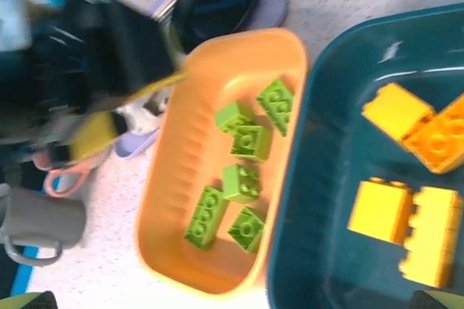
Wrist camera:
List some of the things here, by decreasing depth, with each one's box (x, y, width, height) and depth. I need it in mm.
1. orange plastic bin: [136, 28, 172, 270], 434 mm
2. green toy brick: [184, 185, 44, 65], 411 mm
3. green toy brick: [257, 79, 36, 57], 390 mm
4. green toy brick: [215, 101, 39, 32], 386 mm
5. green toy brick: [231, 126, 41, 35], 381 mm
6. green toy brick: [223, 164, 38, 39], 363 mm
7. green toy brick: [228, 207, 37, 46], 360 mm
8. orange toy brick: [362, 82, 74, 64], 286 mm
9. orange toy brick: [347, 178, 65, 66], 274 mm
10. orange toy brick: [399, 186, 64, 101], 249 mm

